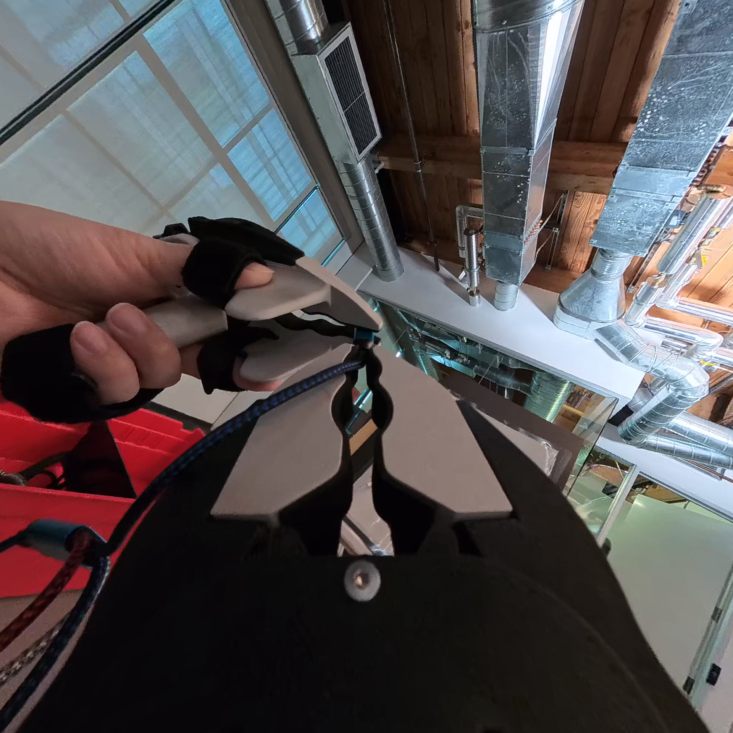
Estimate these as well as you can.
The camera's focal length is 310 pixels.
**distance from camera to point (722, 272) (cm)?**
Close to 225.7cm.

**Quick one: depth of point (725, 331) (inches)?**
The camera is 92.7in from point (725, 331).

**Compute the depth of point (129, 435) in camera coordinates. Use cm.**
It's 44.2cm away.

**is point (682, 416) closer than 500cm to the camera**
yes

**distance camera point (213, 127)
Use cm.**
Depth: 243.0cm.

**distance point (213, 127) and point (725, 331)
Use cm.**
Roughly 428.0cm in a straight line.

